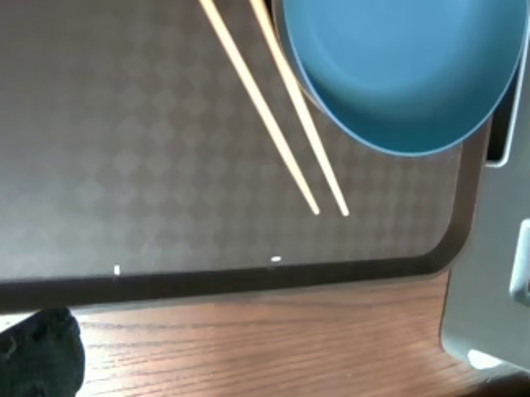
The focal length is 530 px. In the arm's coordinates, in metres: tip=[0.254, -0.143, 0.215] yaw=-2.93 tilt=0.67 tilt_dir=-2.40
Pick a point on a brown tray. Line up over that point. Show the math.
Brown tray: at (36, 151)
Spot straight below the gripper: (80, 160)
Gap right in the image ≈ -0.021 m
Gap up in the image ≈ 0.008 m
Image right, in the arm's axes = (cos(yaw), sin(yaw)) = (cos(-2.93), sin(-2.93)) = (-0.978, -0.210)
Image up, in the arm's axes = (-sin(yaw), cos(yaw)) = (0.210, -0.978)
Move = gap right × image right + gap up × image up = -0.021 × (-0.978, -0.210) + 0.008 × (0.210, -0.978) = (0.022, -0.003) m
Goal = tip + move = (0.254, -0.143) + (0.022, -0.003) = (0.276, -0.146) m
Length of the move = √(0.022² + (-0.003)²) = 0.022 m
Lined up before the move (within 0.02 m)? 0.022 ≥ 0.02, so no
